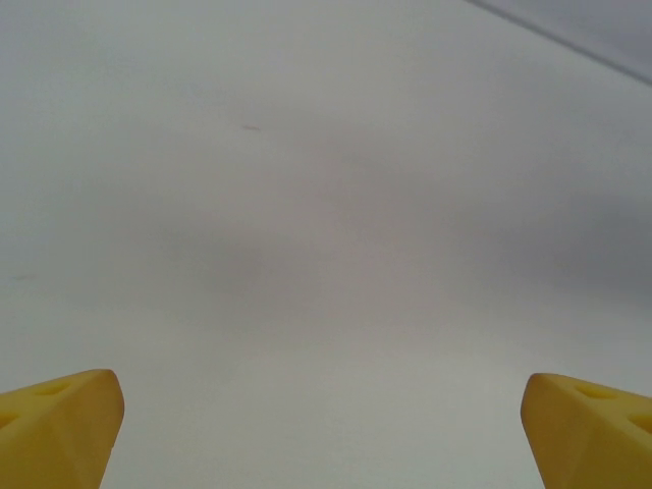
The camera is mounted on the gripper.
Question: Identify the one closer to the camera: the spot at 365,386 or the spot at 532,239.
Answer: The spot at 365,386.

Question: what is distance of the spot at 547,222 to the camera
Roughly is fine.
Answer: 347 millimeters.

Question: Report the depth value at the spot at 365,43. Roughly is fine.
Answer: 359 millimeters.

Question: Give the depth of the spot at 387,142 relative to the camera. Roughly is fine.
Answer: 325 millimeters.

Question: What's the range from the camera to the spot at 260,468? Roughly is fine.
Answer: 211 millimeters.

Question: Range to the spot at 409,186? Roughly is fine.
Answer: 315 millimeters.

